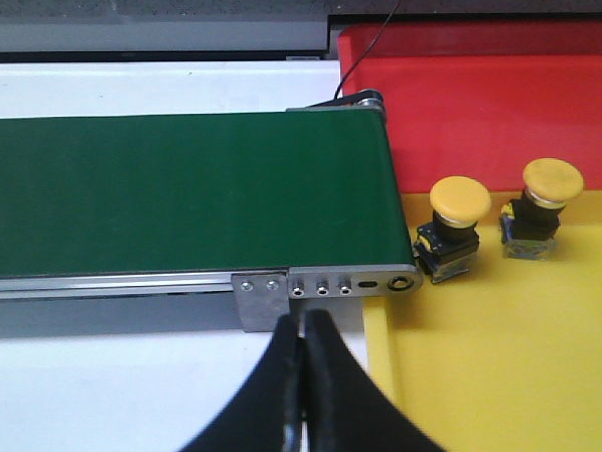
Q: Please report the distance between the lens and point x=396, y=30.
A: 52.9 centimetres
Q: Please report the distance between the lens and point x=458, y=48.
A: 54.3 centimetres
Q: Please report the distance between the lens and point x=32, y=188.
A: 33.8 centimetres
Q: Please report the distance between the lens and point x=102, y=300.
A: 36.1 centimetres
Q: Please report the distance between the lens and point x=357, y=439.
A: 6.7 centimetres
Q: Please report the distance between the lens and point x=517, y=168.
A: 43.9 centimetres
